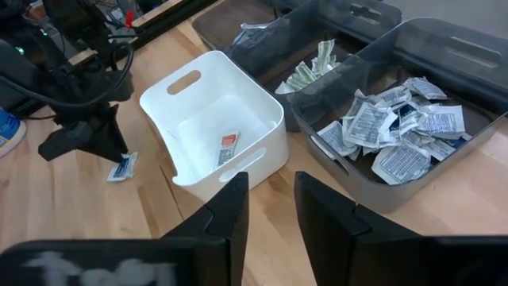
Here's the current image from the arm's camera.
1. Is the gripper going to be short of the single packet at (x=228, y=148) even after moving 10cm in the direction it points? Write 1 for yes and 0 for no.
1
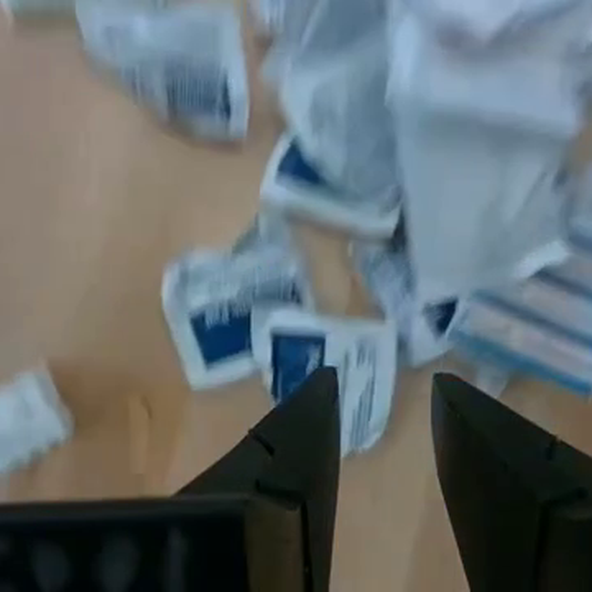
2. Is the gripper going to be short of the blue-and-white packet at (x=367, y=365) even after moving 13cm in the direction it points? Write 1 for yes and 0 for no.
0
